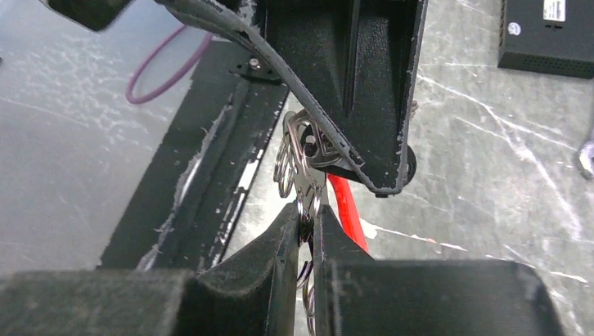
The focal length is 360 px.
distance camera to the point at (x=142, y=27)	50cm
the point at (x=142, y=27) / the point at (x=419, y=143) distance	40cm
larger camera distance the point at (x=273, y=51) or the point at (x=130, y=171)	the point at (x=130, y=171)
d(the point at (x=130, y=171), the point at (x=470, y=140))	37cm
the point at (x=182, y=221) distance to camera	37cm
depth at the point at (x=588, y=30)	36cm
